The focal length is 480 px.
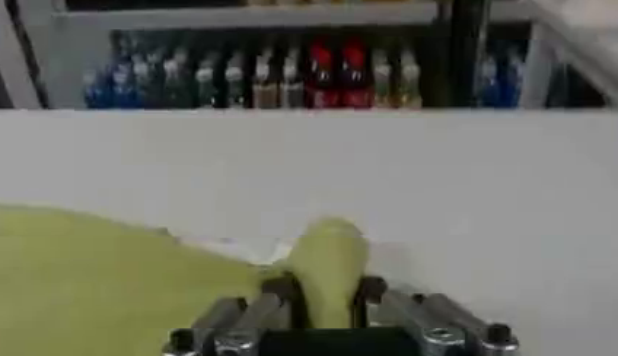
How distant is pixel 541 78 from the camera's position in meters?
0.93

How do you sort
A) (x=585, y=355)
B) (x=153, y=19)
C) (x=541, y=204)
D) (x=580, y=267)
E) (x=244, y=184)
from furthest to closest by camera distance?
(x=153, y=19)
(x=244, y=184)
(x=541, y=204)
(x=580, y=267)
(x=585, y=355)

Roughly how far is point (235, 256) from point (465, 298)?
124 millimetres

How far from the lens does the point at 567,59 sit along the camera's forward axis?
0.76 metres

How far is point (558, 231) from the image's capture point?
0.28 metres

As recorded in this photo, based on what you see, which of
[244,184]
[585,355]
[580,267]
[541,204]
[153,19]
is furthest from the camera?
[153,19]

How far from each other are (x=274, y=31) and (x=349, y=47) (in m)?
0.24

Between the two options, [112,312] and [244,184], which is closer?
[112,312]

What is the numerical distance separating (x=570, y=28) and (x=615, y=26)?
58 mm

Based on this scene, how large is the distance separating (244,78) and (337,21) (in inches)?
10.75

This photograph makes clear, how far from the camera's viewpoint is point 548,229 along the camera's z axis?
0.920 ft

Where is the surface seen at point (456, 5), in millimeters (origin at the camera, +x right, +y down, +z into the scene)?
(297, -346, 970)

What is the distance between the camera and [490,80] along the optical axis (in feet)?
3.71

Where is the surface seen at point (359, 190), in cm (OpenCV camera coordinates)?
(3.4, 0.8, 32.5)

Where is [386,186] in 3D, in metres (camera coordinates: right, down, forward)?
(0.053, 0.006, 0.327)

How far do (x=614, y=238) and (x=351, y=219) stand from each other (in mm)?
150

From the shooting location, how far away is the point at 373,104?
46.24 inches

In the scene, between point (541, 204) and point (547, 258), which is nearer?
point (547, 258)

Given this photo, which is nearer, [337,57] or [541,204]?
[541,204]

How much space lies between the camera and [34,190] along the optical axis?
34.2 centimetres

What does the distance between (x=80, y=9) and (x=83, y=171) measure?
36.74 inches

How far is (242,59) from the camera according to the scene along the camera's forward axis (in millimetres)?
1260

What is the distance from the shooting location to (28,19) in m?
1.08
